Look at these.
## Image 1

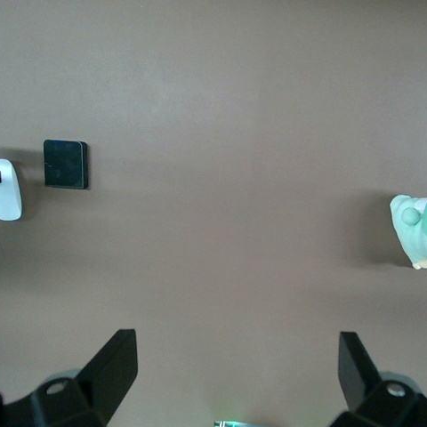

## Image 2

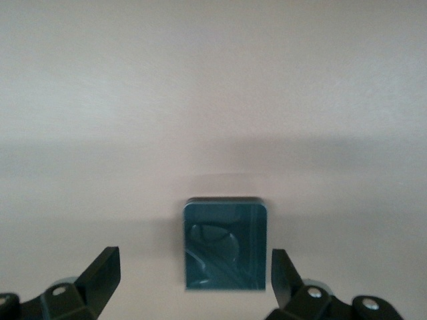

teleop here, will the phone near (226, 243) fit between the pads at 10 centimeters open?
yes
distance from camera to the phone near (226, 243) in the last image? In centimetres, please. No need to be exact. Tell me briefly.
Depth: 23 centimeters.
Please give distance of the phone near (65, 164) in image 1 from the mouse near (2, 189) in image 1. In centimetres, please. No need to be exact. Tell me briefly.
roughly 12 centimeters
